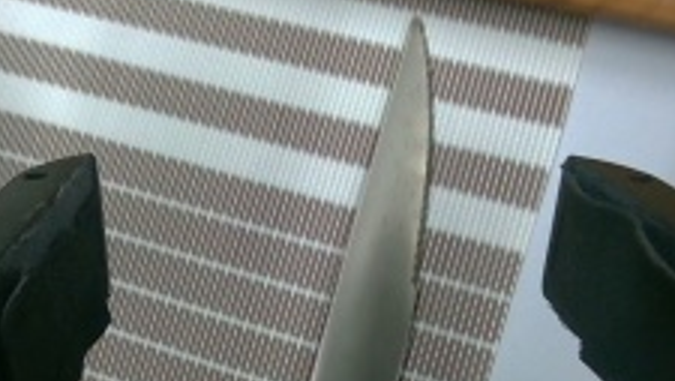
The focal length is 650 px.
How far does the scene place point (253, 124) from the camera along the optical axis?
176mm

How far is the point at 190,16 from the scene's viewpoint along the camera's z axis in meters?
0.182

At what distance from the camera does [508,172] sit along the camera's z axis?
17.0 cm

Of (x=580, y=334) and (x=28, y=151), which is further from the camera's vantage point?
(x=28, y=151)

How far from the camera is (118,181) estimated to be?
0.175 meters

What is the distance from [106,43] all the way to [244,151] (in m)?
0.052

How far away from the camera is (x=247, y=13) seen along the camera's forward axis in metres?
0.181

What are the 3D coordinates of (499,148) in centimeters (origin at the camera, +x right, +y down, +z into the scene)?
(4.1, -1.1, 17.1)

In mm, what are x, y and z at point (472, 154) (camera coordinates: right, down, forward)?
(34, -9, 171)

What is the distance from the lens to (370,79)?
0.176 metres

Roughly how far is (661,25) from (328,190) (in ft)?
0.300

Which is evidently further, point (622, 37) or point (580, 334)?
point (622, 37)

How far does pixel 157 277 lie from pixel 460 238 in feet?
0.262

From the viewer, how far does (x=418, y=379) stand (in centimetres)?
16.2

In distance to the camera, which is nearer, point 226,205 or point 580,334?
point 580,334

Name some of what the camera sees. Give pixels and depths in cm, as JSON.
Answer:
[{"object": "knife", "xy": [361, 313], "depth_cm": 16.2}, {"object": "striped placemat", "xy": [172, 163], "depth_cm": 17.5}]

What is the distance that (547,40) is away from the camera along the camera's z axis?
175mm
